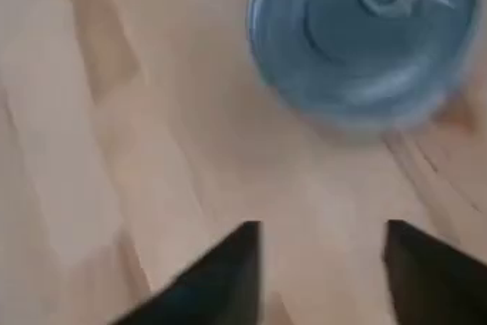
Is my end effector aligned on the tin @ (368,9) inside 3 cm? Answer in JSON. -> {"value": false}
